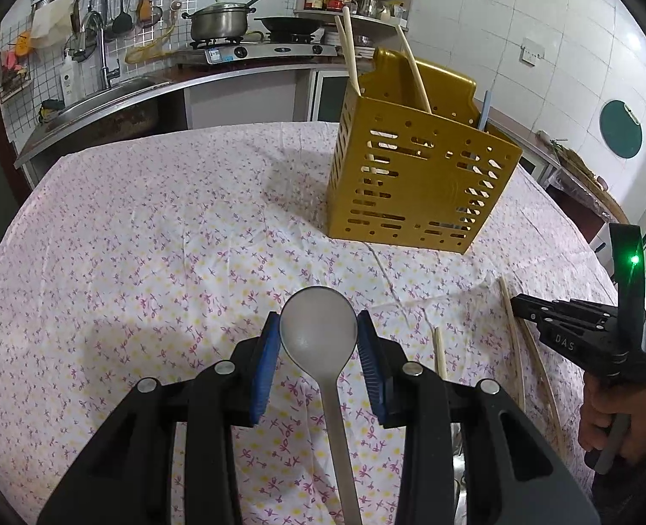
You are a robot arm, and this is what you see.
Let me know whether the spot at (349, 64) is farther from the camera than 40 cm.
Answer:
no
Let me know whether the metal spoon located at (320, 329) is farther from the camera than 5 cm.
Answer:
yes
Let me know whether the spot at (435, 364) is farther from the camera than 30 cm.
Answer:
no
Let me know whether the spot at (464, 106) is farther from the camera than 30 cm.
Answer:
no
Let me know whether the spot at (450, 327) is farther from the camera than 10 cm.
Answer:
yes
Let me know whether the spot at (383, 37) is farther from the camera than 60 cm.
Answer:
yes
